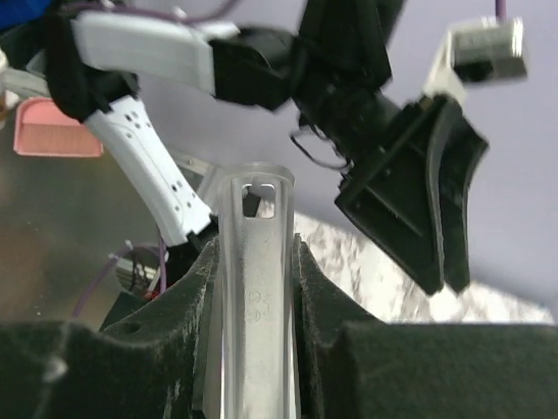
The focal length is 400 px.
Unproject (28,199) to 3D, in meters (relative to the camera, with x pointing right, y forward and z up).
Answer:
(-0.411, 0.647, 0.016)

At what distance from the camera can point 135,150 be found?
488 mm

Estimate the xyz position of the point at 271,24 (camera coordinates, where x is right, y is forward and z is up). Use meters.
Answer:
(-0.011, 0.617, 0.290)

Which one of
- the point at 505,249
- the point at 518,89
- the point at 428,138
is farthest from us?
the point at 505,249

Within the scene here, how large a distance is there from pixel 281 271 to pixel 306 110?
9.37 inches

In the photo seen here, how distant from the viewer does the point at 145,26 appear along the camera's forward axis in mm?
380

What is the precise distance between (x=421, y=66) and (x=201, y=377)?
2.126 ft

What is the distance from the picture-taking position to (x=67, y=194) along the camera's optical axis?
26.77 inches

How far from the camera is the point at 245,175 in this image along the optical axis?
13.0 cm

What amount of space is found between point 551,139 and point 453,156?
1.617 feet

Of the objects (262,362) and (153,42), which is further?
(153,42)

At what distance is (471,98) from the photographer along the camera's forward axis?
648mm

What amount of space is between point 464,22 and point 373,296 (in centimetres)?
48.8

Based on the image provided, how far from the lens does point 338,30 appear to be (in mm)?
287

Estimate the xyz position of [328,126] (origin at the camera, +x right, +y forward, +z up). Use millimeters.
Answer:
(40, 324, 68)

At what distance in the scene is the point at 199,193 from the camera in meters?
0.783

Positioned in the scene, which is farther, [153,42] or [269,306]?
[153,42]

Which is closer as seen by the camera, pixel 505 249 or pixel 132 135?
pixel 132 135

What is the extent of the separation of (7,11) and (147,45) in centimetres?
204.0

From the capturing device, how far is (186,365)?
0.074 meters

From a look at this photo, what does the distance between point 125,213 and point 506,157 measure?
681 millimetres

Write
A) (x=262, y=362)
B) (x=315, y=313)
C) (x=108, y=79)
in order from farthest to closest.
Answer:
(x=108, y=79)
(x=262, y=362)
(x=315, y=313)

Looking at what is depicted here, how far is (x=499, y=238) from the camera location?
0.843m
